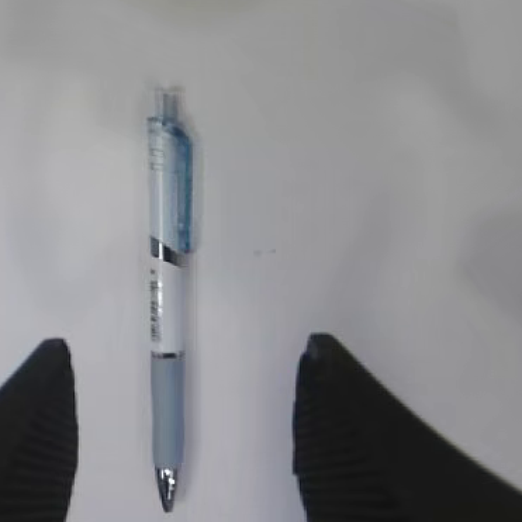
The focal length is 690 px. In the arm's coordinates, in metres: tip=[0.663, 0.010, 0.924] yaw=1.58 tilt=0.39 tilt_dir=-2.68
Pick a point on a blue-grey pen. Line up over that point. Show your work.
Blue-grey pen: at (168, 139)
Spot straight below the gripper: (237, 252)
Error right in the image ≈ -0.026 m
Error up in the image ≈ 0.040 m
Image right, in the arm's axes = (cos(yaw), sin(yaw)) = (cos(1.58), sin(1.58)) = (-0.009, 1.000)
Image up, in the arm's axes = (-sin(yaw), cos(yaw)) = (-1.000, -0.009)
Move = error right × image right + error up × image up = -0.026 × (-0.009, 1.000) + 0.040 × (-1.000, -0.009) = (-0.040, -0.026) m
Goal = tip + move = (0.663, 0.010) + (-0.040, -0.026) = (0.623, -0.016) m
Length of the move = √((-0.040)² + (-0.026)²) = 0.048 m
Lined up before the move (within 0.02 m)? 0.048 ≥ 0.02, so no
